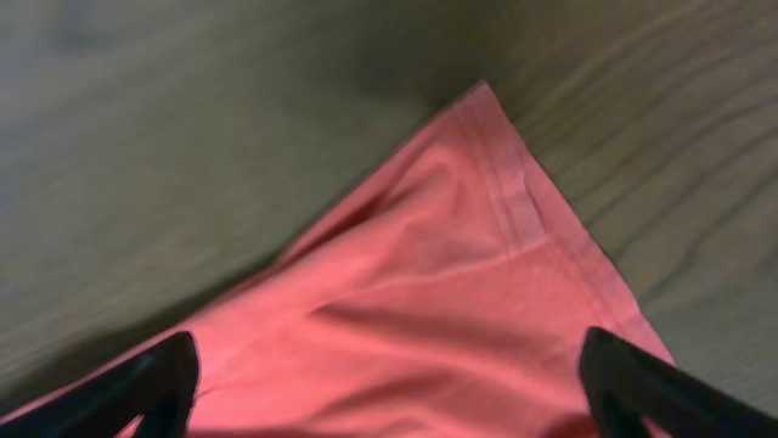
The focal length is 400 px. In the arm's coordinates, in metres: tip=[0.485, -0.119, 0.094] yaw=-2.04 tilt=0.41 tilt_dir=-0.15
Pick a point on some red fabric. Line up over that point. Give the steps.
Red fabric: pixel (404, 333)
Spot straight below the gripper: (414, 280)
Offset right in the picture ≈ -0.005 m
Offset up in the picture ≈ -0.027 m
Picture right, in the arm's axes = (cos(yaw), sin(yaw)) = (cos(-2.04), sin(-2.04)) = (-0.452, -0.892)
Picture up, in the arm's axes = (-sin(yaw), cos(yaw)) = (0.892, -0.452)
Move = offset right × picture right + offset up × picture up = -0.005 × (-0.452, -0.892) + (-0.027) × (0.892, -0.452) = (-0.022, 0.017) m
Goal = tip + move = (0.485, -0.119) + (-0.022, 0.017) = (0.463, -0.102) m
Length of the move = √((-0.022)² + 0.017²) = 0.028 m
Lined up to begin with (within 0.02 m)? 0.028 ≥ 0.02, so no
